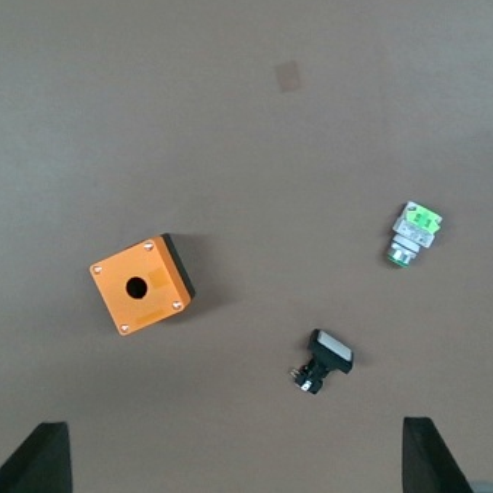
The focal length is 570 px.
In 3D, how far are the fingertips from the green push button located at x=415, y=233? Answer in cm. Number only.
43.5
